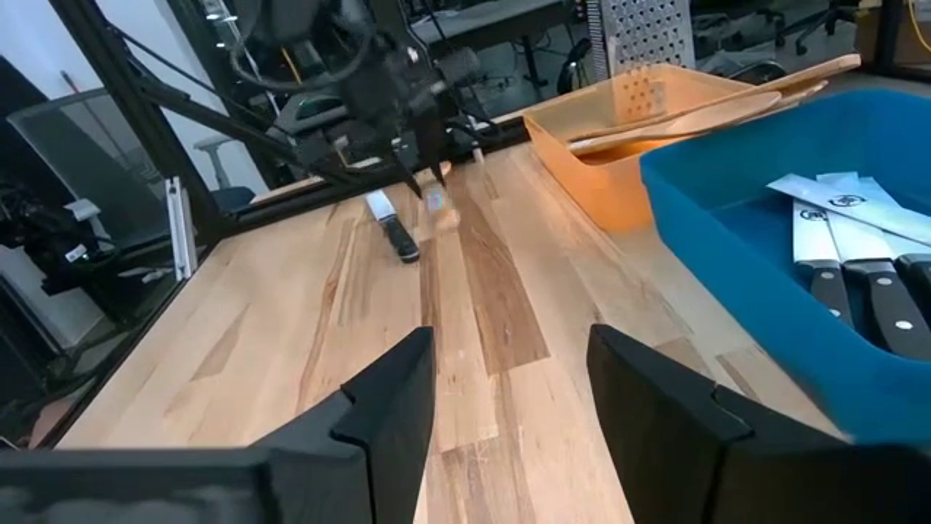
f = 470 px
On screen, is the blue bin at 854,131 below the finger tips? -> no
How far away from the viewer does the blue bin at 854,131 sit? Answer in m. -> 0.367
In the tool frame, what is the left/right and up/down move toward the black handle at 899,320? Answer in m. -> right by 0.203, down by 0.055
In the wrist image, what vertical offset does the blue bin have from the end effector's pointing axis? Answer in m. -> up by 0.022
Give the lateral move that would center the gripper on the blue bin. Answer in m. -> right by 0.286
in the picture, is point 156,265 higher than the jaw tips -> yes
